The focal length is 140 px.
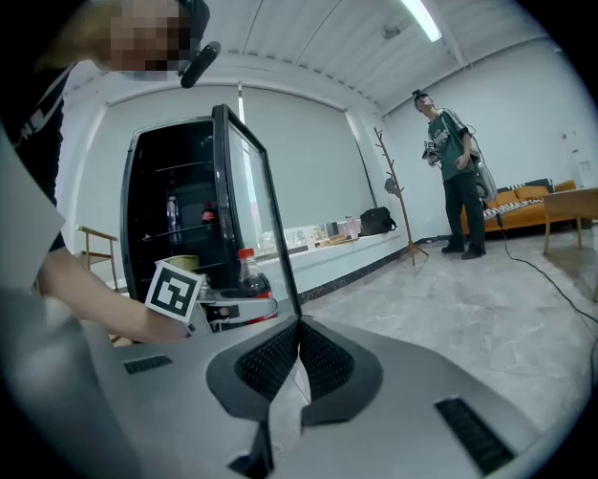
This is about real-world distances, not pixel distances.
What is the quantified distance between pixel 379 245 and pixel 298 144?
147.3 centimetres

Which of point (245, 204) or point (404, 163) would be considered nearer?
point (245, 204)

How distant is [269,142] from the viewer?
4.339 feet

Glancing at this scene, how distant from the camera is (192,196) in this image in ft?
2.07

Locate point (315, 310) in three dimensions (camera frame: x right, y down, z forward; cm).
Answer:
(11.4, 48.4, 92.7)

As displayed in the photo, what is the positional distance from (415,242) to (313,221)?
1909 millimetres

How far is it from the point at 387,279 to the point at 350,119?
2548 mm

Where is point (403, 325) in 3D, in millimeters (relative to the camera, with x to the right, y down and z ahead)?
(483, 396, 519)

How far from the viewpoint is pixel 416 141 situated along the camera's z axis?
191.1cm

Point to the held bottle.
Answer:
[251, 278]

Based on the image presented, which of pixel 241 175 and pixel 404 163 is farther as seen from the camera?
pixel 404 163

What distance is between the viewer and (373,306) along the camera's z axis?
0.79 metres

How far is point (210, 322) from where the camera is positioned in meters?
0.18

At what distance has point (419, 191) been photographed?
2.11 meters

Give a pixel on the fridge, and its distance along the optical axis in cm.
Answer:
[177,215], 57.7 cm

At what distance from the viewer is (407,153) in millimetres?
2124

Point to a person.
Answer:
(459, 177)

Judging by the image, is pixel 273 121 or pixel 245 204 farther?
pixel 273 121

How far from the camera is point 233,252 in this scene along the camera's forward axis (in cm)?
37.4

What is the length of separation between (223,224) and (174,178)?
1.835 feet
